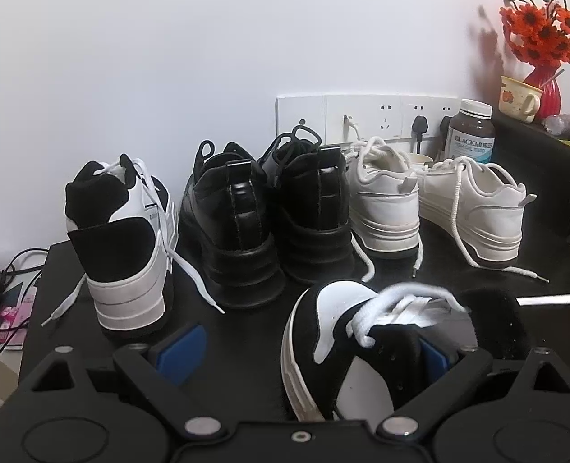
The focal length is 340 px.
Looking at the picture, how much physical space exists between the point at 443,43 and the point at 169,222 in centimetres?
63.0

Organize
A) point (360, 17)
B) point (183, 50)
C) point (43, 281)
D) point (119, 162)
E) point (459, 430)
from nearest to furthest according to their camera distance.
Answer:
point (459, 430)
point (119, 162)
point (43, 281)
point (183, 50)
point (360, 17)

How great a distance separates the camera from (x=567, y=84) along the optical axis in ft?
2.494

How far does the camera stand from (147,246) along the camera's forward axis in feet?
0.977

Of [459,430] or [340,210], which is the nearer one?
[459,430]

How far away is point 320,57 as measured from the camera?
508 millimetres

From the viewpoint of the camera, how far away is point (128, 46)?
0.399m

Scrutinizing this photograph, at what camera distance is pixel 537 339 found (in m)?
0.283

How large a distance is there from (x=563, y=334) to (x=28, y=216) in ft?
2.560

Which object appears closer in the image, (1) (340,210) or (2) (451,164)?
(1) (340,210)

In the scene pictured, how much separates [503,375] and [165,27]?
52.8 cm

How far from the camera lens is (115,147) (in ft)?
1.494

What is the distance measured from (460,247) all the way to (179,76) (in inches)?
18.18

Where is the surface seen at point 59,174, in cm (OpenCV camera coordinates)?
(-35.3, -9.3, 43.6)

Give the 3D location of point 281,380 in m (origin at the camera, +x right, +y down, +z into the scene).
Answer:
(-0.004, 0.128, 0.271)

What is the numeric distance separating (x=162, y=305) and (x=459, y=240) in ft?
1.195

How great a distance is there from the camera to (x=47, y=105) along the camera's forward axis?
15.43 inches

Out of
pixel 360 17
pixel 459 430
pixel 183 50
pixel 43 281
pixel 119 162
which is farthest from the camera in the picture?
pixel 360 17

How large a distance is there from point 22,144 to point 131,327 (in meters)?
0.366

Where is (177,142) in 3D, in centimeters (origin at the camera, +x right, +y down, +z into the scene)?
(-16.6, -13.7, 48.8)

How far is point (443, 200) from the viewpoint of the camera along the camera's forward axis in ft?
1.403

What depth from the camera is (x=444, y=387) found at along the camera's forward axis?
0.224 feet

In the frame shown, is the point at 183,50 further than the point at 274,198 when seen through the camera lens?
Yes
